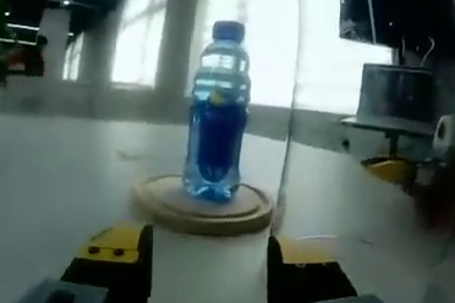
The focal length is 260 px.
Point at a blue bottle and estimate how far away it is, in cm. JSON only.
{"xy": [220, 86], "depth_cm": 28.1}
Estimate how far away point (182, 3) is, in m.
2.640
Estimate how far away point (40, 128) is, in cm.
64.0
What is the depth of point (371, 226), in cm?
26.4
